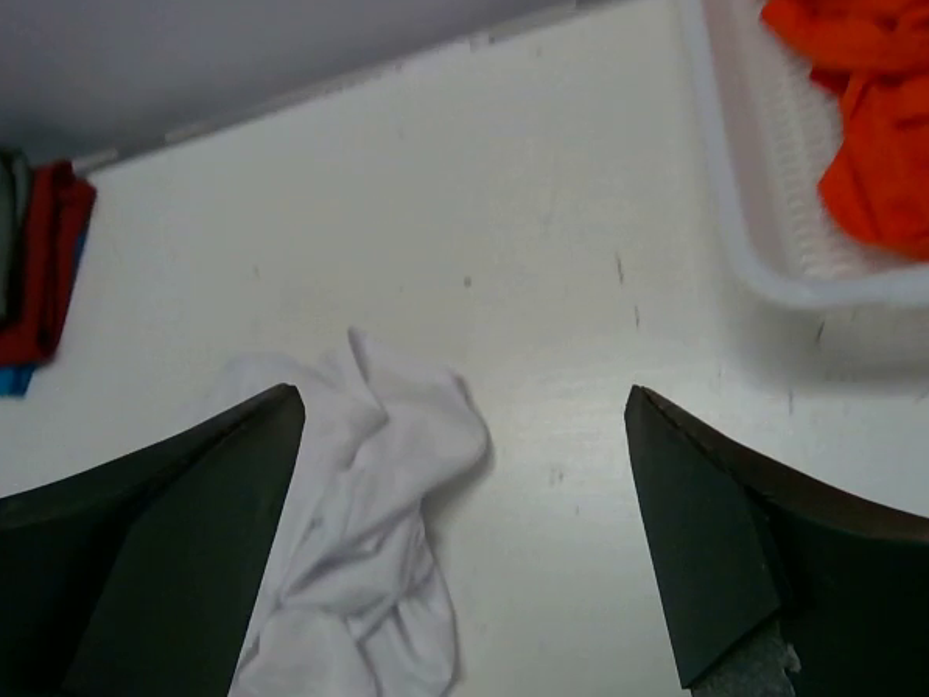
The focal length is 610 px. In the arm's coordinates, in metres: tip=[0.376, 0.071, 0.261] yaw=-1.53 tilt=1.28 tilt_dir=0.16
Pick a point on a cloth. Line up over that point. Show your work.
Cloth: pixel (887, 27)
Spot straight below the gripper: (633, 498)
Offset right in the picture ≈ 0.176 m
Offset up in the picture ≈ 0.255 m
Picture right, in the arm's axes = (cos(yaw), sin(yaw)) = (cos(-1.53), sin(-1.53)) = (0.041, -0.999)
Picture up, in the arm's axes = (-sin(yaw), cos(yaw)) = (0.999, 0.041)
Move = offset right × picture right + offset up × picture up = 0.176 × (0.041, -0.999) + 0.255 × (0.999, 0.041) = (0.262, -0.165) m
New position = tip + move = (0.376, 0.071) + (0.262, -0.165) = (0.638, -0.094) m
Length of the move = √(0.262² + (-0.165)²) = 0.310 m
Lined up before the move (within 0.02 m)? 0.310 ≥ 0.02, so no
